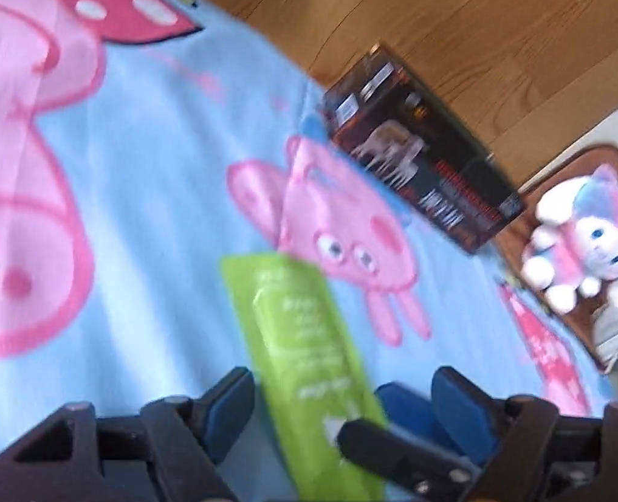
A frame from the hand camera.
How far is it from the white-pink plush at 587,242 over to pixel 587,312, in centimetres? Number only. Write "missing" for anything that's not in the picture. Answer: 30.2
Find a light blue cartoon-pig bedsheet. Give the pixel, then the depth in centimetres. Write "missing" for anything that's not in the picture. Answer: 144,193, 17.7 centimeters
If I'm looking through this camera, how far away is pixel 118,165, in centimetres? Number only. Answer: 17.5
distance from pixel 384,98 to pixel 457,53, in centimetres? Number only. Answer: 22.8
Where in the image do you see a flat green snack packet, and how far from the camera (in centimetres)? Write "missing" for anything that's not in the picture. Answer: 299,333, 18.2 centimeters
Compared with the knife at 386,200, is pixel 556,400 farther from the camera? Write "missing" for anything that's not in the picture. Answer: missing
